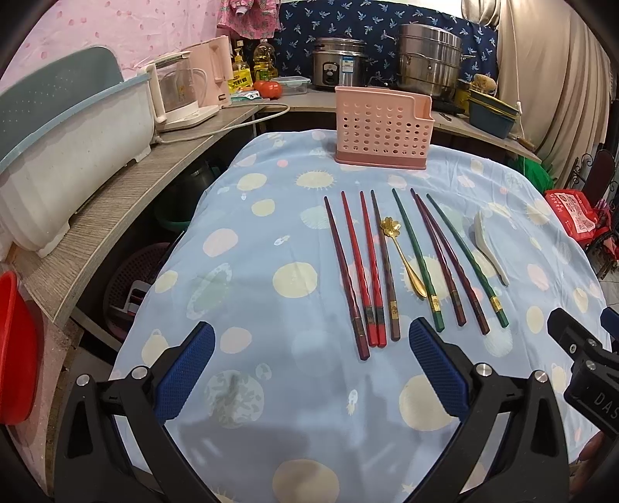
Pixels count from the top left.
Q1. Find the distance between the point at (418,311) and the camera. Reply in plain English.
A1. It's about 8.5 in away.

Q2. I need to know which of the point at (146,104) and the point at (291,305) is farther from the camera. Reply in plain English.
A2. The point at (146,104) is the farther one.

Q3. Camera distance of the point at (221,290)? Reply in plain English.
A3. Roughly 9.3 in from the viewpoint.

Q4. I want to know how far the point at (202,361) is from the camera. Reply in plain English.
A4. It's about 3.7 in away.

